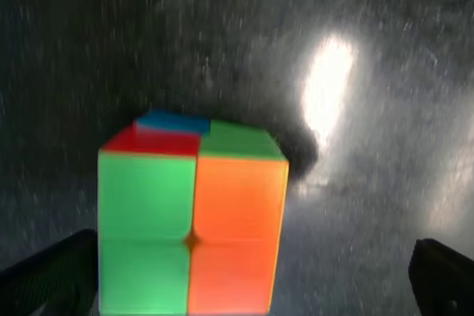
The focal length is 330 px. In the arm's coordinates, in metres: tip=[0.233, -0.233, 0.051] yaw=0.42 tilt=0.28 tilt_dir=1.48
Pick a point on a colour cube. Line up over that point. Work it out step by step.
Colour cube: pixel (191, 220)
Going straight down, the gripper lands at: (261, 237)
Gap right in the image: about -0.021 m
Gap up in the image: about 0.007 m
Image right, in the arm's axes = (cos(yaw), sin(yaw)) = (cos(0.42), sin(0.42)) = (0.913, 0.408)
Image up, in the arm's axes = (-sin(yaw), cos(yaw)) = (-0.408, 0.913)
Move = gap right * image right + gap up * image up = -0.021 * (0.913, 0.408) + 0.007 * (-0.408, 0.913) = (-0.022, -0.002) m
Goal = tip + move = (0.233, -0.233) + (-0.022, -0.002) = (0.211, -0.235) m
Distance to move = sqrt((-0.022)^2 + (-0.002)^2) = 0.022 m
Lined up to begin with (within 0.02 m)? 0.022 >= 0.02, so no
